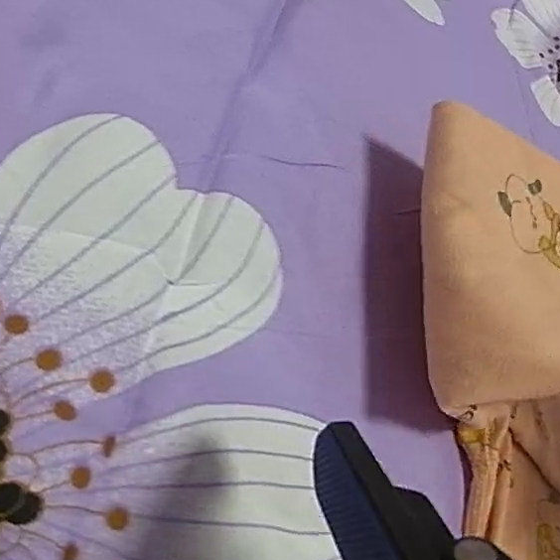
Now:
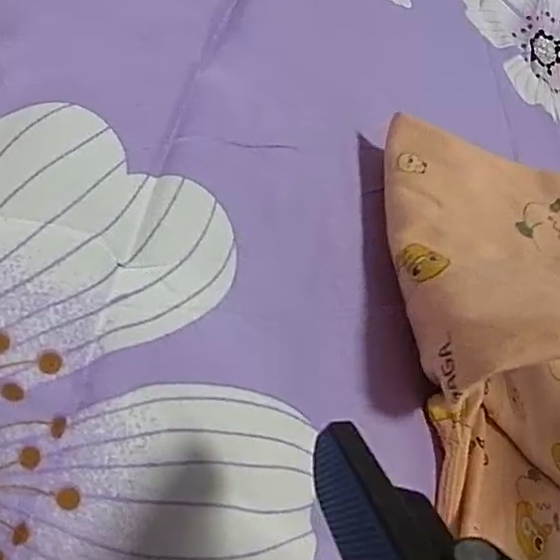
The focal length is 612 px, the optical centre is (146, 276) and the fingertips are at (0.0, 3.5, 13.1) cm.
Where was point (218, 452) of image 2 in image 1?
[262, 472]
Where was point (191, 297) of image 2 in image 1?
[238, 316]
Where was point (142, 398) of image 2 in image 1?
[191, 418]
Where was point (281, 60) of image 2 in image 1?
[322, 76]
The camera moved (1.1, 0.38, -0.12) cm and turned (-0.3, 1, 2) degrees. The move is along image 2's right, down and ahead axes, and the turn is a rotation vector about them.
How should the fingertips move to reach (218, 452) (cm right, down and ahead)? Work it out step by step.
Match in image 1: (262, 472)
Lens distortion: too large to triangulate
Depth by eye ≈ 15.9 cm
Right of the camera ≈ 2.0 cm
Down from the camera ≈ 4.7 cm
From the fingertips = (right, down, depth) - fingertips = (2.0, 4.7, 15.9) - (0.0, 3.5, 13.1) = (2.0, 1.2, 2.8) cm
Is that point where the fingertips would close? no
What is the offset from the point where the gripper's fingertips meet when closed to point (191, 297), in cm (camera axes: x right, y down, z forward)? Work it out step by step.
Match in image 1: (238, 316)
Lens distortion: small
Corrected for the turn = (238, 316) rotated by (0.3, -1, -2) degrees = (228, 310)
Disparity in x = 228 - 191 = 37 px
Pixels from centre = 228 - 146 = 82 px
Depth = (focal length * move right - pixels from centre * move ahead) / disparity = (612 * 1.1 - 82 * (-0.12)) / 37 = (673.2 - (-9.84)) / 37 = 683.04 / 37 = 18.5 cm
Right of the camera = (x - centre x) * depth / focal length = (191 - 146) * 18.5 / 612 = 1.4 cm
Down from the camera = (y - centre y) * depth / focal length = (297 - 276) * 18.5 / 612 = 0.6 cm
From the fingertips = (right, down, depth) - fingertips = (1.4, 0.6, 18.5) - (0.0, 3.5, 13.1) = (1.4, -2.9, 5.4) cm
Is that point where the fingertips would close? no
